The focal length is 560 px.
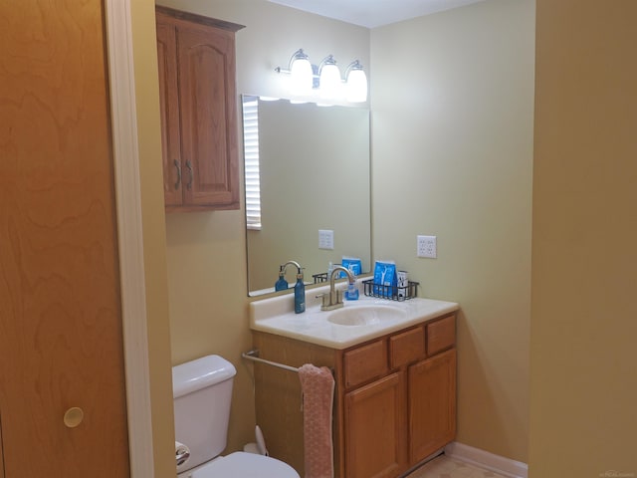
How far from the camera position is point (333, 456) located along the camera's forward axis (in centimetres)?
243

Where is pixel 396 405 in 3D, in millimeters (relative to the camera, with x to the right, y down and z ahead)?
(375, 800, 2695)

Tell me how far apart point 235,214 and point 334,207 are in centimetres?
73

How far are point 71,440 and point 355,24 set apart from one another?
2.66m

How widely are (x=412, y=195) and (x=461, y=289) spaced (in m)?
0.59

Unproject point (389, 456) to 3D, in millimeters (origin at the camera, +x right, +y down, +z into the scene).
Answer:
(338, 1034, 2670)

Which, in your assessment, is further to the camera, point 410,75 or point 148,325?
point 410,75

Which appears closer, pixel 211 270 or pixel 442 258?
pixel 211 270

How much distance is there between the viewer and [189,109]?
225 centimetres

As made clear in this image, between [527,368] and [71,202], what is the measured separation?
236 centimetres

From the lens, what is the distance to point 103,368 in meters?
1.29

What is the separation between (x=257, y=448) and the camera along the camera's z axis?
2.68m

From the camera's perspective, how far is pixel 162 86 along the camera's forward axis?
2.16 meters

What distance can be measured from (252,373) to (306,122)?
4.34 ft

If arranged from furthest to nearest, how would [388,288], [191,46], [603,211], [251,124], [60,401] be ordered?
1. [388,288]
2. [251,124]
3. [191,46]
4. [60,401]
5. [603,211]

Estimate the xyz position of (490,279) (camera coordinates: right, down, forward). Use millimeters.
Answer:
(891, 209, 2912)

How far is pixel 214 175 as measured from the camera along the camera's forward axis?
7.67ft

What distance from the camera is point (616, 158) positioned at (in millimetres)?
905

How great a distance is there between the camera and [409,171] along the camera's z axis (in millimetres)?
3182

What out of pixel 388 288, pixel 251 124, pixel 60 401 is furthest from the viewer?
pixel 388 288

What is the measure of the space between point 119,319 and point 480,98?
2.22 metres

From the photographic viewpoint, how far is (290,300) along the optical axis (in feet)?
9.36

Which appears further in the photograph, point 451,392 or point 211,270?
point 451,392
